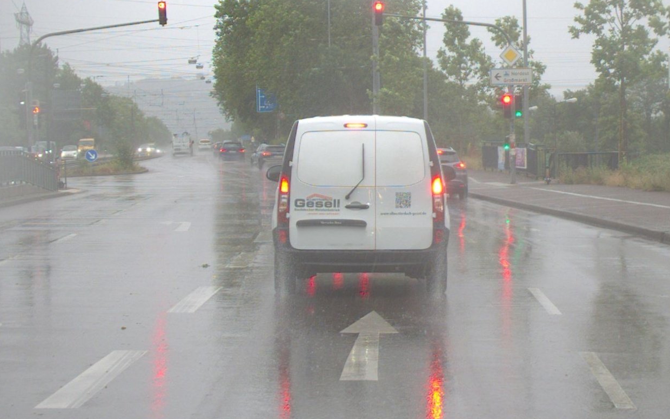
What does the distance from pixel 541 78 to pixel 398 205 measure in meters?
49.1

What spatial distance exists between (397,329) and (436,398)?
751mm

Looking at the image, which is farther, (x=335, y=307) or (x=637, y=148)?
(x=637, y=148)

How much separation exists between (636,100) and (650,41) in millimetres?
1958

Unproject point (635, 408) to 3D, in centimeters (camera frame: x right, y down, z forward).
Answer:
(170, 112, 1051)

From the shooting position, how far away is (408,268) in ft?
58.7

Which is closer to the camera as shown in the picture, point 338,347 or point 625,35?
point 338,347

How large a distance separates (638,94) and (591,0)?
3.38 m

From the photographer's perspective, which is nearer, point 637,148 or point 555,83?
point 637,148

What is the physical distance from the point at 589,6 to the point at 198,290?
4350 cm

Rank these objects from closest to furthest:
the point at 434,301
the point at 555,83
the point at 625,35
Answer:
the point at 434,301 → the point at 625,35 → the point at 555,83

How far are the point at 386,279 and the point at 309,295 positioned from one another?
2.56 ft

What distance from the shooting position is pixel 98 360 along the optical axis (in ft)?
41.3

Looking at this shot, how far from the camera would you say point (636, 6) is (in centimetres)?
5981

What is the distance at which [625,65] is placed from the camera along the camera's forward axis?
2358 inches

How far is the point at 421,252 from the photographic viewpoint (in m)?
17.6

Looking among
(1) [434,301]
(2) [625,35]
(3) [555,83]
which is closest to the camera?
(1) [434,301]

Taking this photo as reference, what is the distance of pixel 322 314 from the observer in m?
18.0

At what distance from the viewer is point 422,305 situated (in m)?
17.6

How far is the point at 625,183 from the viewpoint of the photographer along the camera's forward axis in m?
54.2

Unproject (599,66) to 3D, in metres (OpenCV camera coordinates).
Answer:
(9.45, -5.07, 65.82)

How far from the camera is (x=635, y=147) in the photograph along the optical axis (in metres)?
59.7

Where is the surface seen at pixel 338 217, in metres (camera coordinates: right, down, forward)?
(0.04, 0.08, 17.69)
